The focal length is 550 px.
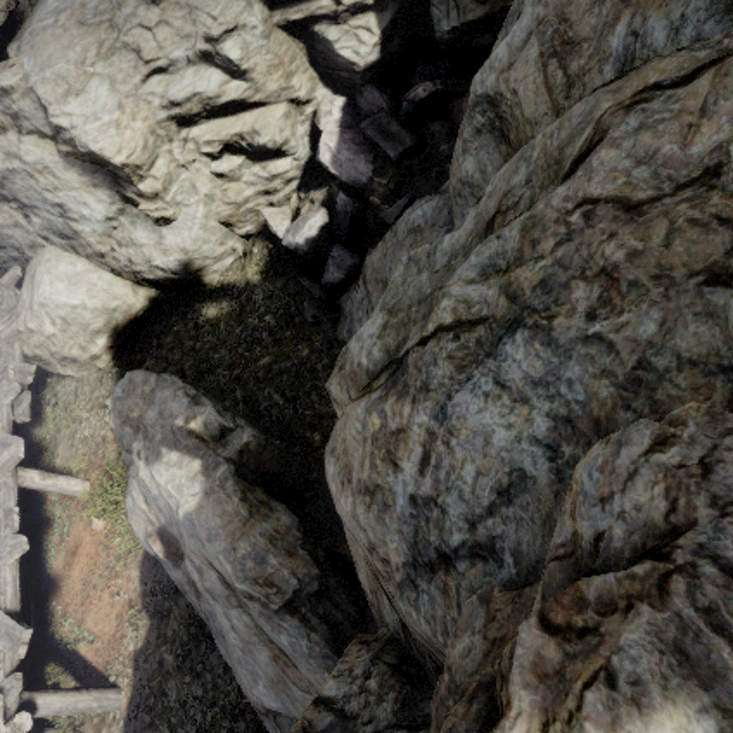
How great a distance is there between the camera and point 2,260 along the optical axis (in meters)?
15.4

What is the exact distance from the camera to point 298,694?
270 inches

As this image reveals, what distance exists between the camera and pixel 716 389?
2.29 m

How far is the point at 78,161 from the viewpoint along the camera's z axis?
444 inches

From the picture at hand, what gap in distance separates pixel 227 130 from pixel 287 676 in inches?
378

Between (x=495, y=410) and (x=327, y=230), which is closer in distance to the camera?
(x=495, y=410)

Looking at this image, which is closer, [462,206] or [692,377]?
[692,377]

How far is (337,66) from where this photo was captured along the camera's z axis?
33.9 feet

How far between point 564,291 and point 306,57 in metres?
10.0

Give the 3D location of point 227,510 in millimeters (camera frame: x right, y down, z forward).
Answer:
(-1836, 1842, 7153)

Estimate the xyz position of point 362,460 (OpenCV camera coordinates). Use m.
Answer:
(-0.05, 0.53, 3.25)

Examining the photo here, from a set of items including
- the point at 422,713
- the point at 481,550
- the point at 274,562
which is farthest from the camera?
the point at 274,562

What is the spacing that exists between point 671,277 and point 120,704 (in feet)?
40.5

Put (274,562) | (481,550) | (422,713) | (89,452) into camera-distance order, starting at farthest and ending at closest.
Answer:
(89,452) > (274,562) > (422,713) > (481,550)

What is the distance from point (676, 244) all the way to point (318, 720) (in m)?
3.31

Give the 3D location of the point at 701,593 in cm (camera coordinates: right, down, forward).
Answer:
(74, 50, 136)

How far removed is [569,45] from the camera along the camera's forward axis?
4.55 m

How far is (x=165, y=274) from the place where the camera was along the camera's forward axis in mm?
12581

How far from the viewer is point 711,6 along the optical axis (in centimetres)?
361

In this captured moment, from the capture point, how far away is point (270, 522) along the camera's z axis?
279 inches

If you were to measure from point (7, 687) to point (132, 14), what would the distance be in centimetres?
1226

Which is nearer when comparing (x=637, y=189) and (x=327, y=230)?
(x=637, y=189)

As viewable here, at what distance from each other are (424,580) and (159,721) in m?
9.83
